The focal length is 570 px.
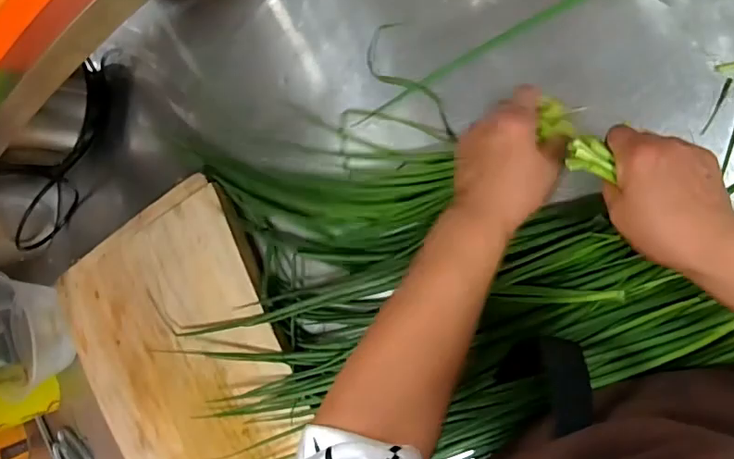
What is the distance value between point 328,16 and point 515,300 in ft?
1.113

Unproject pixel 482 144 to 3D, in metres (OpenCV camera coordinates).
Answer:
(0.084, -0.063, 0.414)

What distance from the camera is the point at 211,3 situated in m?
0.633

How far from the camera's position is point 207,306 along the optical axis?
23.80 inches

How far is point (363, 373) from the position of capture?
0.365 m

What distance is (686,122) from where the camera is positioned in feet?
1.432

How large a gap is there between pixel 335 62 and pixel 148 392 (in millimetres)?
445

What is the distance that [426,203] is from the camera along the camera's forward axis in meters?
0.524

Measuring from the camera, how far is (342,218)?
55.9 centimetres

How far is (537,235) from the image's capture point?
1.591ft

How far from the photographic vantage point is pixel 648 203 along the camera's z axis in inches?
12.73

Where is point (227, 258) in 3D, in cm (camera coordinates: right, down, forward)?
(-14.9, 3.0, 58.9)

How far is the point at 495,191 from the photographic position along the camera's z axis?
0.399 meters

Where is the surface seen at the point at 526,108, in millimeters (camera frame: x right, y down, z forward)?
(117, -91, 408)
